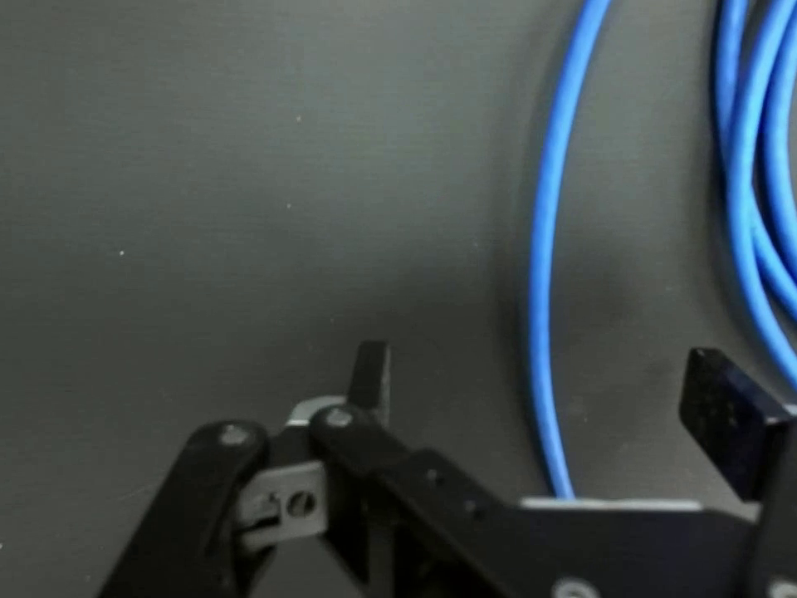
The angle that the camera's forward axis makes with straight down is 15 deg.
